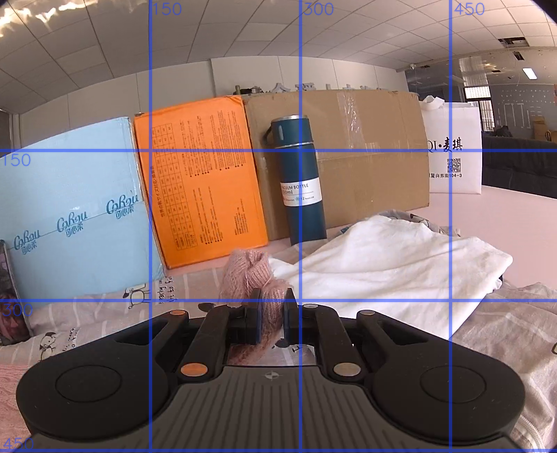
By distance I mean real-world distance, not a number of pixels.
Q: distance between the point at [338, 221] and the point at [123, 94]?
around 414.0 centimeters
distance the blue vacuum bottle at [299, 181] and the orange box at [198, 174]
around 17.6 centimeters
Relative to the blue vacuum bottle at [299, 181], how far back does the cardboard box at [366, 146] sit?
around 8.6 centimeters
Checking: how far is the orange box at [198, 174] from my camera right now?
around 43.9 centimeters
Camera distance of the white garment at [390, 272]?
around 24.1 centimeters
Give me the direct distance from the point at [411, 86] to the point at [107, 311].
around 672.7 centimeters
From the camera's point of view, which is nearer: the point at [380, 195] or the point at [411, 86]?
the point at [380, 195]
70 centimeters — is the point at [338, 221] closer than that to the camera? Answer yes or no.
yes
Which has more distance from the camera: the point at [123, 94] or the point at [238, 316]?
the point at [123, 94]
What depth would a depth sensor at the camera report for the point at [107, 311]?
around 31.0 centimeters
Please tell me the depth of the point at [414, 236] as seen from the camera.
around 29.9 centimeters
